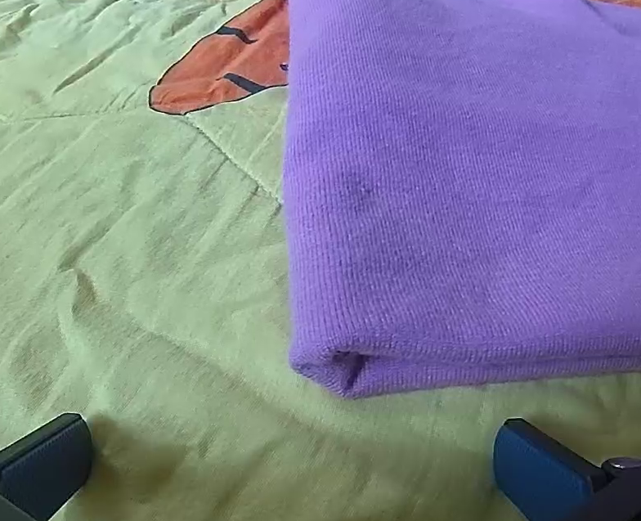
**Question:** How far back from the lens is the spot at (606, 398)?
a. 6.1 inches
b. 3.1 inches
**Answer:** a. 6.1 inches

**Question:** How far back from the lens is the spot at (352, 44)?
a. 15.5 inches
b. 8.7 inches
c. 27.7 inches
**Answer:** b. 8.7 inches

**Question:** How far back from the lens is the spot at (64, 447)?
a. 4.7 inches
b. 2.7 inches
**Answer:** a. 4.7 inches

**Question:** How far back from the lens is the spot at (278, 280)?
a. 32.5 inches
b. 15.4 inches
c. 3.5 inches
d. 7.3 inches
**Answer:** d. 7.3 inches

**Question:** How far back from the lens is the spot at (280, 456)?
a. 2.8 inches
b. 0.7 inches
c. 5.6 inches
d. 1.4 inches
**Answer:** c. 5.6 inches

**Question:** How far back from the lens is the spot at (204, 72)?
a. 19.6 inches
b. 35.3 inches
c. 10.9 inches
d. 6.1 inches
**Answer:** c. 10.9 inches

